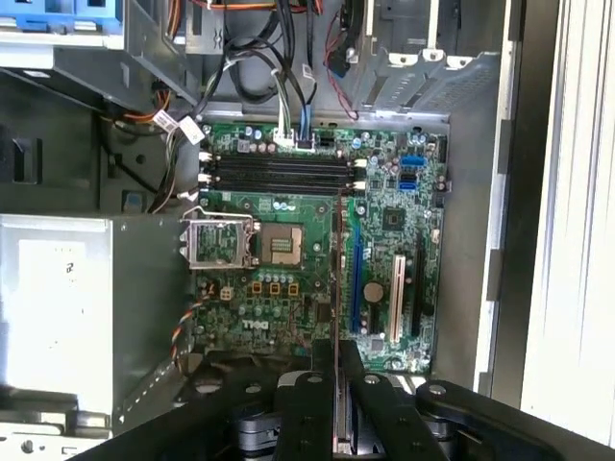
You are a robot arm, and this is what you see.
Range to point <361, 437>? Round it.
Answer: about 4 inches
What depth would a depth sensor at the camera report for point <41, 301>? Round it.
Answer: about 10 inches
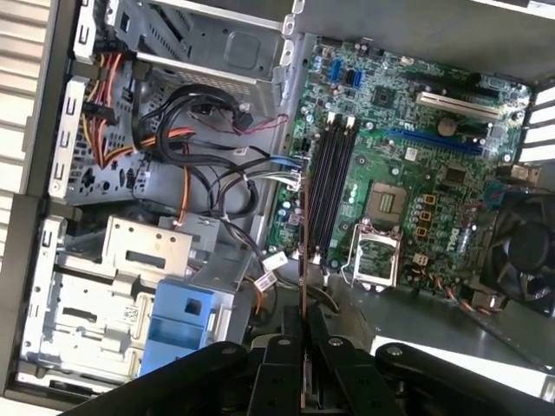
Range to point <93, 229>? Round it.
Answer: about 11 inches
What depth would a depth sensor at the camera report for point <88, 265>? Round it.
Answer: about 10 inches
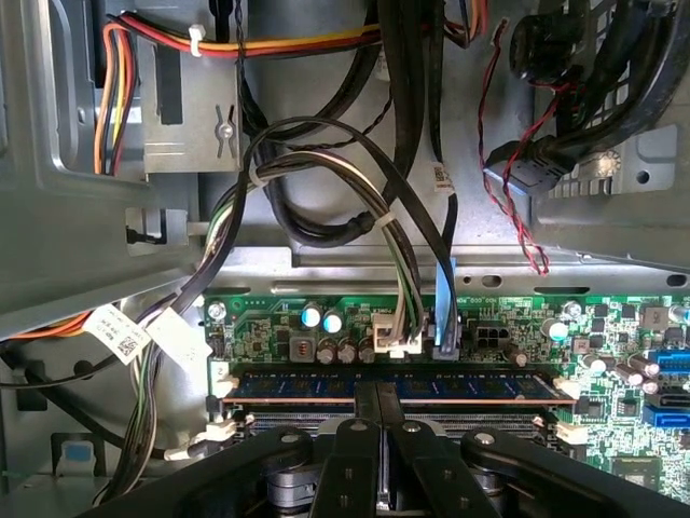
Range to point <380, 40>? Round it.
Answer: about 5 inches
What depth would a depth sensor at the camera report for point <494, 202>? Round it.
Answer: about 8 inches
